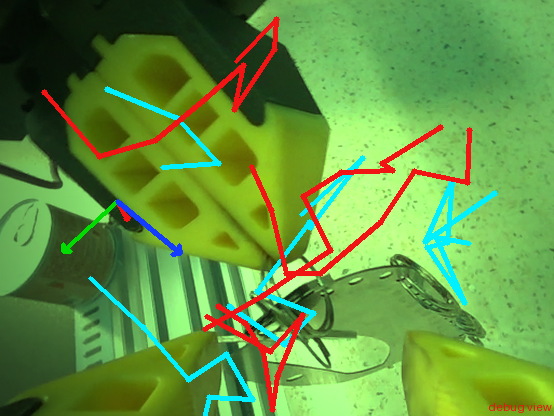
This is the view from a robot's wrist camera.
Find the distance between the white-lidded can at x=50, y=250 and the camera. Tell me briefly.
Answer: Roughly 30.8 centimetres from the viewpoint.
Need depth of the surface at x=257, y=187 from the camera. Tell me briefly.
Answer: I'd say 9.6 centimetres.
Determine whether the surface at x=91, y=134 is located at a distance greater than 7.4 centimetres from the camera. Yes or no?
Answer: Yes
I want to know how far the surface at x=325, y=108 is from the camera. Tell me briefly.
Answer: It's about 32.1 centimetres away.
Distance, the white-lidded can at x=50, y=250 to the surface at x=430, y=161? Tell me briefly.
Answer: Close to 26.9 centimetres.
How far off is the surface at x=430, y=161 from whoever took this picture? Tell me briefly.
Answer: I'd say 26.8 centimetres.
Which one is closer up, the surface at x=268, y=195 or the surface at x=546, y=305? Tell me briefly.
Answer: The surface at x=268, y=195.
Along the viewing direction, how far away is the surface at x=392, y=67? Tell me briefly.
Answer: It's 30.6 centimetres away.
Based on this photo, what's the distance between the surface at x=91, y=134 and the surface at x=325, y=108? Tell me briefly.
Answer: My estimate is 24.1 centimetres.
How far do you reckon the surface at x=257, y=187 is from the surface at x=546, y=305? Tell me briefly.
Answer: Estimated: 19.4 centimetres.
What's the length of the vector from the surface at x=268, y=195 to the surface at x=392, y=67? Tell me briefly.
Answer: That's roughly 24.9 centimetres.
